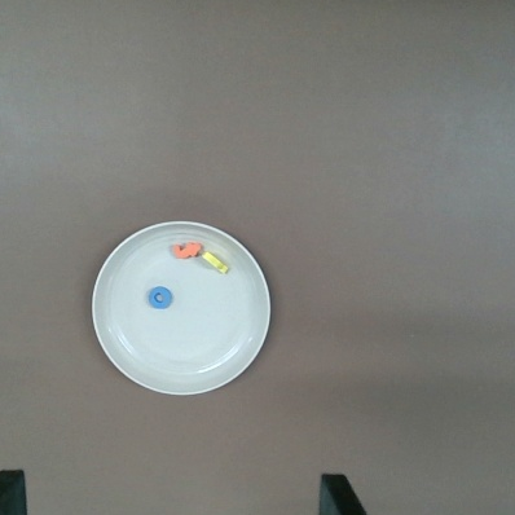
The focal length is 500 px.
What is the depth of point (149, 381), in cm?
58.9
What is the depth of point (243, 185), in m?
0.555
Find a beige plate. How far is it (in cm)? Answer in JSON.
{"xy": [181, 359], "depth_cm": 59.2}
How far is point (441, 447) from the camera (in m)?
0.612
